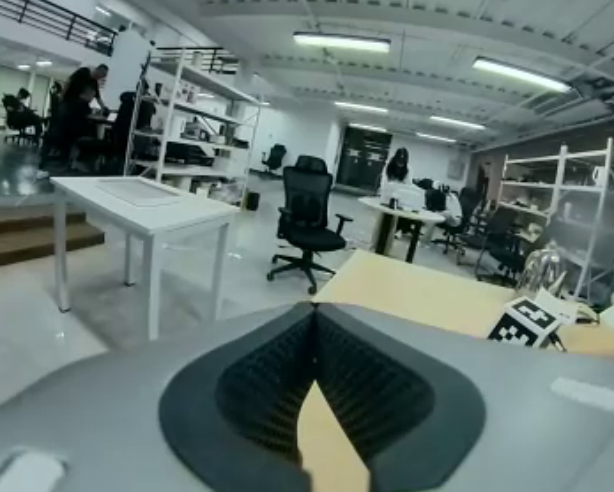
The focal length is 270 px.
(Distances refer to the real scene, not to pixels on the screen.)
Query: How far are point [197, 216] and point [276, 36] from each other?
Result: Best guess: 367.0 centimeters.
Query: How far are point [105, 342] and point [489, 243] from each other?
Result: Best guess: 393.0 centimeters.
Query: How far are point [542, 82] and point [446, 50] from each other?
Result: Best guess: 128.7 centimeters.
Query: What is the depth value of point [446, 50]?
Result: Close to 257.1 centimeters.
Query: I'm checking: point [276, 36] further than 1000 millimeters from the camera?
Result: yes
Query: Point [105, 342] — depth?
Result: Depth: 121.8 centimeters.
